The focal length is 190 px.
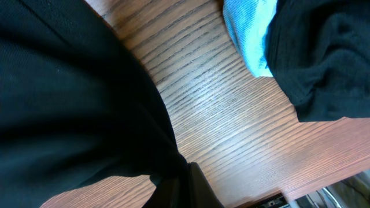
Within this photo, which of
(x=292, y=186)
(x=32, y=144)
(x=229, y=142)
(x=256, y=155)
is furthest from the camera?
(x=292, y=186)

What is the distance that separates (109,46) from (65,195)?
0.198m

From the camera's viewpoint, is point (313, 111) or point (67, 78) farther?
point (313, 111)

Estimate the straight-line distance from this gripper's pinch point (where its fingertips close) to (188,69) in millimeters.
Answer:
78

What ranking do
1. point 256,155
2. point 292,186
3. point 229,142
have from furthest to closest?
point 292,186 > point 256,155 > point 229,142

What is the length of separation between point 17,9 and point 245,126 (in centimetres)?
19.7

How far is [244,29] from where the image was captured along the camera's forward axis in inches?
4.13

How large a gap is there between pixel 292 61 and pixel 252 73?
0.091 feet

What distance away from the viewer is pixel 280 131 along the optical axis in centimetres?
21.2

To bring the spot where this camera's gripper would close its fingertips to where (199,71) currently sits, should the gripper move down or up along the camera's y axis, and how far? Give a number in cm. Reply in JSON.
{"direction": "up", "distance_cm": 6.0}

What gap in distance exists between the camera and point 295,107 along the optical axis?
0.610 ft

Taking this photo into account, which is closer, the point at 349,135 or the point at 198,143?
the point at 198,143

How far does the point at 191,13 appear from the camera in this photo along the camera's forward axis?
11.9 centimetres

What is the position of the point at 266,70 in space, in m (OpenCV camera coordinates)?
(0.062, -0.024, 0.139)

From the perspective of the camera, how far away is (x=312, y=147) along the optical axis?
245 mm

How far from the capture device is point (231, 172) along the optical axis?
25.0 centimetres

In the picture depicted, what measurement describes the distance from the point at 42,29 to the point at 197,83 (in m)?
0.107

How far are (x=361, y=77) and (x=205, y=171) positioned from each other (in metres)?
0.178

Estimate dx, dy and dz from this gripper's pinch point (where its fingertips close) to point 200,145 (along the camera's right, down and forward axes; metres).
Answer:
(0.019, 0.011, 0.108)

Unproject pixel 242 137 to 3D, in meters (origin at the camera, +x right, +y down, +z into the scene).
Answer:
(0.065, 0.038, 0.207)

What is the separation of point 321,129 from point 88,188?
0.285 metres

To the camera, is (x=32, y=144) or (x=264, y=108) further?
(x=264, y=108)

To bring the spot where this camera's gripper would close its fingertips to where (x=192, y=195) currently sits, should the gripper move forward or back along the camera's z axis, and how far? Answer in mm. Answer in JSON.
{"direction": "back", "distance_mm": 34}

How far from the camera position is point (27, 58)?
11.4cm

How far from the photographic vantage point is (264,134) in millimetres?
211

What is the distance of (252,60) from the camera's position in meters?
0.128

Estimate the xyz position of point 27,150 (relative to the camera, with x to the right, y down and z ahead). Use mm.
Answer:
(-123, 37, 147)
